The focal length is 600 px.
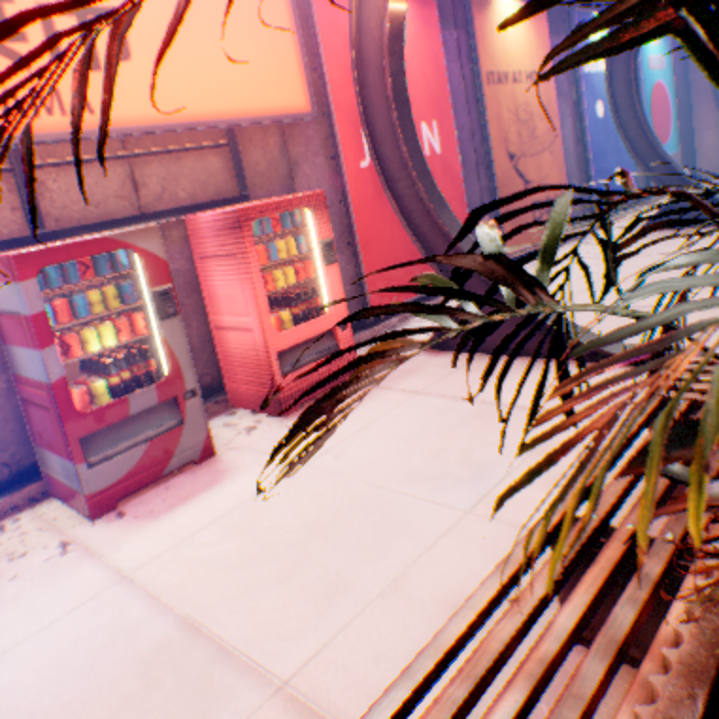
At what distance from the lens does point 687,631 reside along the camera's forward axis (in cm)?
156

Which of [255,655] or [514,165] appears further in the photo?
[514,165]

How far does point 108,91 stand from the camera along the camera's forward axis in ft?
3.65

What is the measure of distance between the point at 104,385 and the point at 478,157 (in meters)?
7.38

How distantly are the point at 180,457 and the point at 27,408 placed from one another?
1.28 metres

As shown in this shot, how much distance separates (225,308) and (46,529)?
241 cm

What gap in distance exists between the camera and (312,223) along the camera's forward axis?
6.01 m

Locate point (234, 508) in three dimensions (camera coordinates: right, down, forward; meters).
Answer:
(-0.89, 1.03, 4.45)

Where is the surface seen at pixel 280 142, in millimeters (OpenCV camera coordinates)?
(-937, -2588, 6879)

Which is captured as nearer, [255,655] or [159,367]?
[255,655]

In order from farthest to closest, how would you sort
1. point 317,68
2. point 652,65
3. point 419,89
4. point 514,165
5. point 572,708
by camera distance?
point 652,65 > point 514,165 > point 419,89 > point 317,68 > point 572,708

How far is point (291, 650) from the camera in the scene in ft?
10.0

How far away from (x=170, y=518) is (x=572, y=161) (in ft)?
36.4

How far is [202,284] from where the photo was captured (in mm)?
6127

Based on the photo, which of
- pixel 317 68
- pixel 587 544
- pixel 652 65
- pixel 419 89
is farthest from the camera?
pixel 652 65

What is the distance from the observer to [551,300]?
3.48 feet

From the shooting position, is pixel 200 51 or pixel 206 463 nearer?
pixel 206 463

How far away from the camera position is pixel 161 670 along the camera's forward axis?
10.2 feet

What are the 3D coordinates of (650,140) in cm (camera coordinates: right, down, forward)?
(548, -417, 1095)

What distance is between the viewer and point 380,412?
5.60 metres

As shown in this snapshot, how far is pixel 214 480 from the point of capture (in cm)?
494

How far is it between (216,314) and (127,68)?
2438mm

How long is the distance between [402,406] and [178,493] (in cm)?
206
